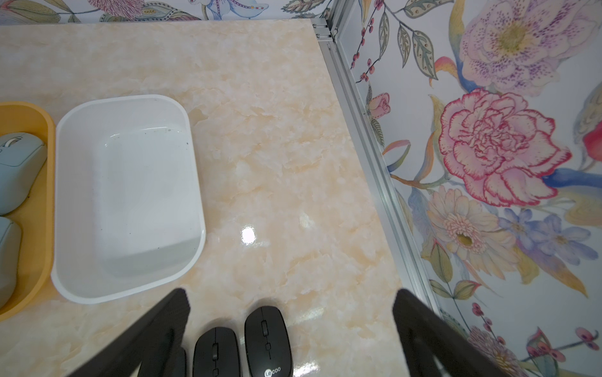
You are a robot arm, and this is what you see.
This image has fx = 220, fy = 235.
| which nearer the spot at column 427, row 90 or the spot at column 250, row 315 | spot at column 250, row 315 |
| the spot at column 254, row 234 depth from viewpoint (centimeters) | 35 |
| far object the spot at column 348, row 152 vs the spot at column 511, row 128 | spot at column 348, row 152 |
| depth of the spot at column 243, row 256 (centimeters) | 34 |
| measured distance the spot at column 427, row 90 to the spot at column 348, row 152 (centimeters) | 16 |
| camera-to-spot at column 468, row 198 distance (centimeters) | 34 |
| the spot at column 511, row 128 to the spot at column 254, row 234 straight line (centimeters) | 37 |
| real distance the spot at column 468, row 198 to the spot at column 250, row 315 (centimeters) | 36 |
